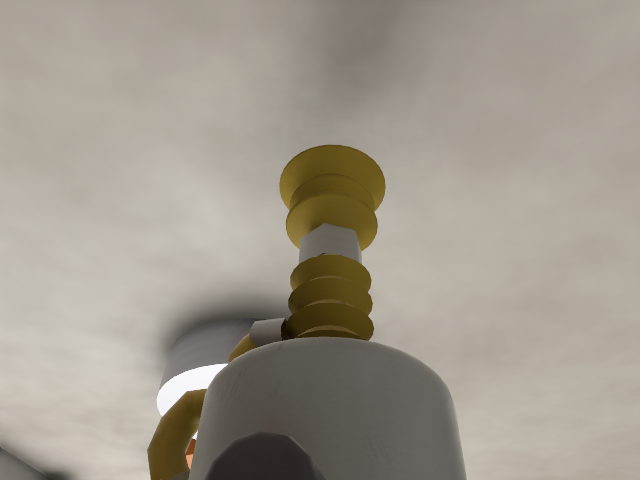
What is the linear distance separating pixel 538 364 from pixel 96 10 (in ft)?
0.679

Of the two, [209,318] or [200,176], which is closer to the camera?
[200,176]

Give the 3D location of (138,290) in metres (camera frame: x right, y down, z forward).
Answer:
(-0.067, 0.019, 0.195)

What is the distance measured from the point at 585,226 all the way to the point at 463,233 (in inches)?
1.48

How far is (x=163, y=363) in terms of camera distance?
232mm

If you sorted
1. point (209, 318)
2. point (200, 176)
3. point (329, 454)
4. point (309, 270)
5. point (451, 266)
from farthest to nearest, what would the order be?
point (209, 318) > point (451, 266) > point (200, 176) > point (309, 270) > point (329, 454)

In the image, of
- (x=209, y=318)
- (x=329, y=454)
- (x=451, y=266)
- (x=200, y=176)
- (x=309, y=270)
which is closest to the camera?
(x=329, y=454)

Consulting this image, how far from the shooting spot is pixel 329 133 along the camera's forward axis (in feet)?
0.471

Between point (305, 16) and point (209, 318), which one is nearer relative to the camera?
point (305, 16)

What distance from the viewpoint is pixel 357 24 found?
122mm

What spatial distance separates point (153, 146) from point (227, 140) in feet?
0.070

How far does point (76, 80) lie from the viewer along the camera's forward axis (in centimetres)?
13.4

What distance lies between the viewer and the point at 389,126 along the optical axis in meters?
0.141

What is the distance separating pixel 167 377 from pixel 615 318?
0.569 feet

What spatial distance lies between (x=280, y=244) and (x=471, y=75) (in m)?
0.080

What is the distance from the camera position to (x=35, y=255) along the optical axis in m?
0.183

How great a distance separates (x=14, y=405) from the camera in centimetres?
26.5

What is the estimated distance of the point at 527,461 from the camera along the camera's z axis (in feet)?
0.978

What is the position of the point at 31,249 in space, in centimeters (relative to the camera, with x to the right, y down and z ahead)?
(-9.9, 0.3, 18.1)

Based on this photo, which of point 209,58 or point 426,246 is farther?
point 426,246

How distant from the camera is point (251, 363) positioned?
7.2cm

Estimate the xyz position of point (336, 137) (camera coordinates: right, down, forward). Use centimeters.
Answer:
(0.5, -2.8, 14.4)

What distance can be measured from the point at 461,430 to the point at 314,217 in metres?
0.206
